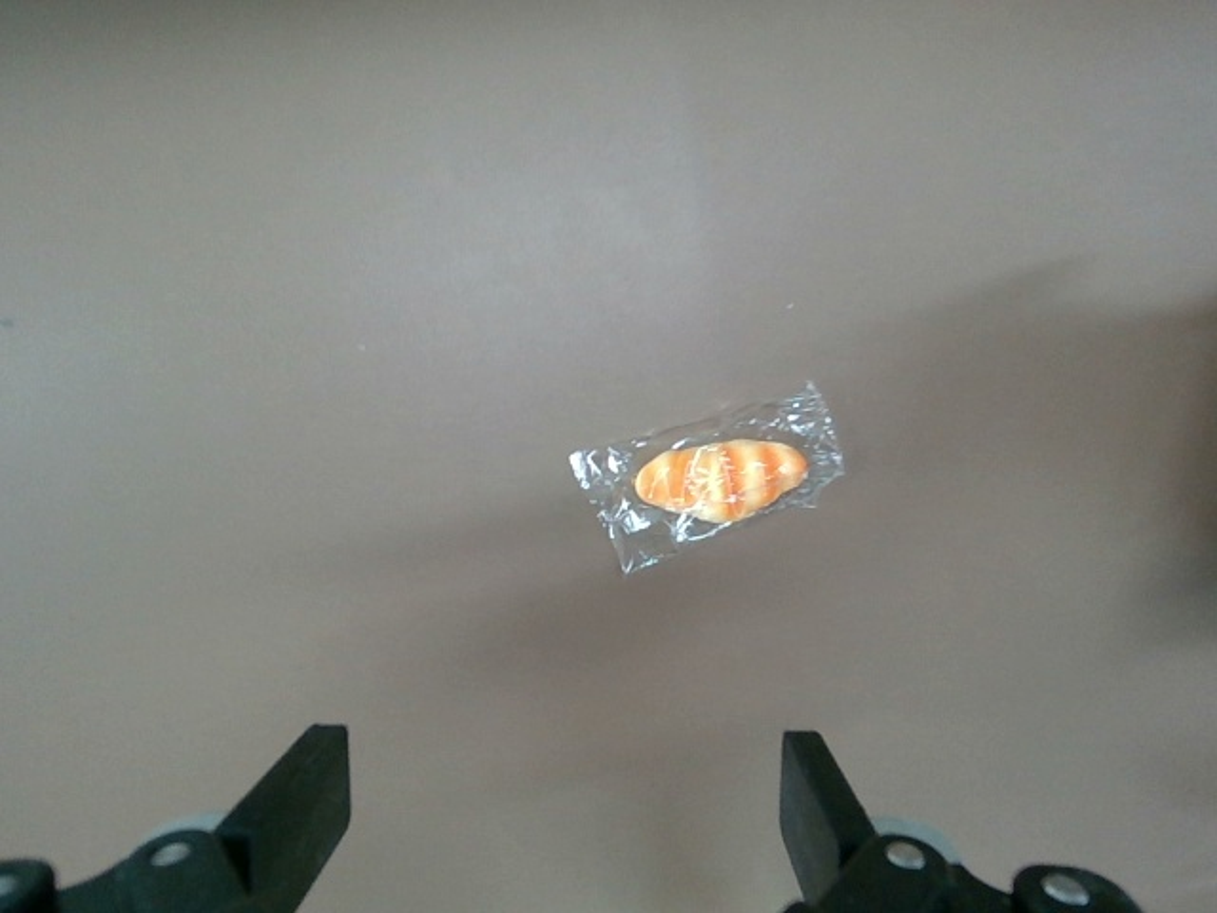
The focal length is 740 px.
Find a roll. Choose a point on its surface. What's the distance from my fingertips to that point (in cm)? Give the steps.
Where the fingertips would meet: pixel (559, 702), depth ≈ 16.3 cm
Roll: pixel (714, 482), depth ≈ 58.1 cm
Ahead = object depth − fingertip depth = 58.1 − 16.3 = 41.8 cm
Right of the fingertips ≈ 9.1 cm
Down from the fingertips ≈ -4.0 cm
Distance = √(ahead² + right² + down²) = √(41.8² + 9.1² + (-4.0)²) = 43.0 cm
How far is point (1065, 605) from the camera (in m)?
0.627
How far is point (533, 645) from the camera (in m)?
0.603
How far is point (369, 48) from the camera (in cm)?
52.5
